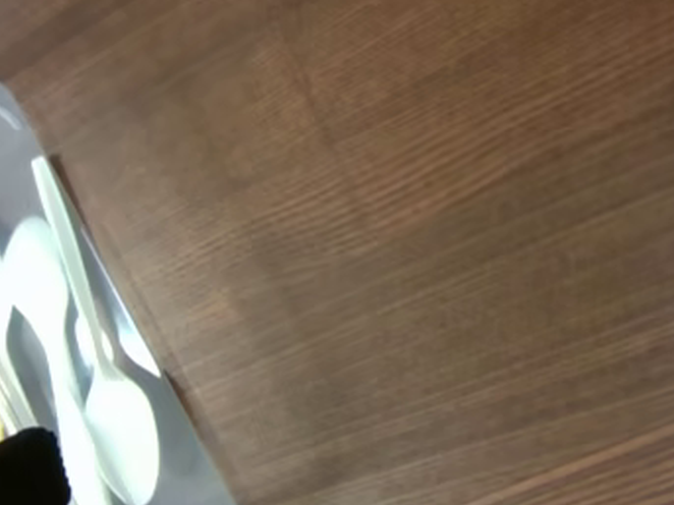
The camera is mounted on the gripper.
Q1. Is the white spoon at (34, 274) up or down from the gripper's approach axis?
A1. down

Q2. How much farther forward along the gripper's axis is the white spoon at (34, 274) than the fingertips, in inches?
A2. roughly 7.7 inches

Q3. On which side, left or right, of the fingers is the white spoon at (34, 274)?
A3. left

